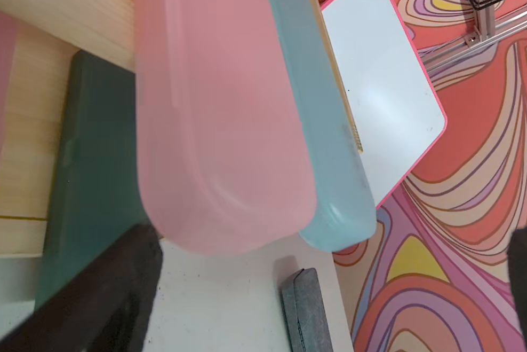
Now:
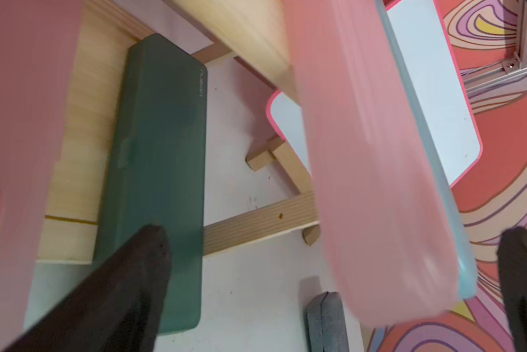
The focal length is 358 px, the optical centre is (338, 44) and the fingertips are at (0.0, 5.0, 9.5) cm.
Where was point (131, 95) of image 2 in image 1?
[75, 101]
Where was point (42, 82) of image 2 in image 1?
out of view
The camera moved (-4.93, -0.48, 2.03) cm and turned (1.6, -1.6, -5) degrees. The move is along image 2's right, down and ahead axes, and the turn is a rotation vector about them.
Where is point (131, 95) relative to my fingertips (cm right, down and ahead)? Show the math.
Match in image 1: (75, 101)
Lens distortion: small
Corrected for the turn = (75, 101) rotated by (-1.6, 1.6, 5) degrees = (85, 88)
Shift in x = 85 − 131 = -46 px
Pixels from centre = 85 − 338 = -253 px
Depth = (focal length × move right − pixels from centre × move ahead) / shift = (358 × (-4.93) − (-253) × 2.03) / (-46) = (-1764.94 − (-513.59)) / (-46) = -1251.35 / (-46) = 27.2 cm
Right of the camera ≈ -15.7 cm
Down from the camera ≈ 3.6 cm
From the fingertips = (right, down, depth) − fingertips = (-15.7, 3.6, 27.2) − (0.0, 5.0, 9.5) = (-15.7, -1.4, 17.7) cm
Between the fingers? no
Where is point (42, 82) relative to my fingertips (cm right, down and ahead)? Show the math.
Match in image 1: out of view, so can't triangulate
Estimated depth ≈ 20.6 cm
Right of the camera ≈ -17.0 cm
Down from the camera ≈ 2.0 cm
From the fingertips = (right, down, depth) − fingertips = (-17.0, 2.0, 20.6) − (0.0, 5.0, 9.5) = (-17.0, -3.0, 11.1) cm
Between the fingers? no
